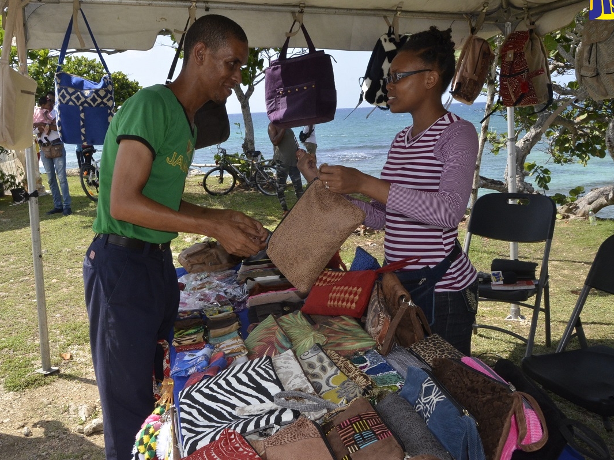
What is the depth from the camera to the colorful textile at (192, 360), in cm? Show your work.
Edge pixels: (171, 376), (213, 346)
Physical size across the view ≈ 20.5 cm
Size in pixels = √((213 - 171)² + (376 - 346)²) = 52 px
Focal length ≈ 490 px
Distance from the camera = focal length × physical size / size in pixels = 490 × 20.5 / 52 = 193.2 cm
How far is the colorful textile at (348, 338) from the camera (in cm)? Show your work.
Edge pixels: (322, 344), (376, 344)
Physical size across the view ≈ 21.8 cm
Size in pixels = 376 - 322 = 54 px
Distance from the camera = focal length × physical size / size in pixels = 490 × 21.8 / 54 = 197.8 cm
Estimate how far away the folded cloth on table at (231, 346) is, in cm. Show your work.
Edge pixels: (215, 351), (243, 339)
Physical size across the view ≈ 12.6 cm
Size in pixels = √((243 - 215)² + (351 - 339)²) = 30 px
Distance from the camera = focal length × physical size / size in pixels = 490 × 12.6 / 30 = 205.8 cm
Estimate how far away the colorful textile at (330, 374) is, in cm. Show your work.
Edge pixels: (302, 354), (349, 402)
Physical size across the view ≈ 22.7 cm
Size in pixels = √((349 - 302)² + (402 - 354)²) = 67 px
Distance from the camera = focal length × physical size / size in pixels = 490 × 22.7 / 67 = 166.0 cm
